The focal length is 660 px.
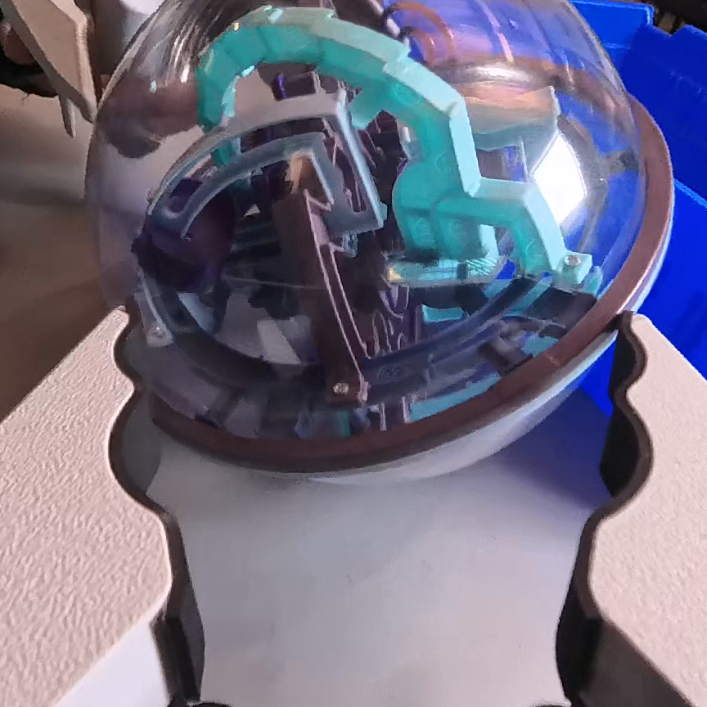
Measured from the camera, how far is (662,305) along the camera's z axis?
0.764 feet

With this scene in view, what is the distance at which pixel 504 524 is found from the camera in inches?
8.88

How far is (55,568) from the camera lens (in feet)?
0.247

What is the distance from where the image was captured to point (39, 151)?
350 millimetres

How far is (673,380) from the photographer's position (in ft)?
0.338

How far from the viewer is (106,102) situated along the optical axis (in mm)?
159

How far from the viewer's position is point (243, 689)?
0.565 ft
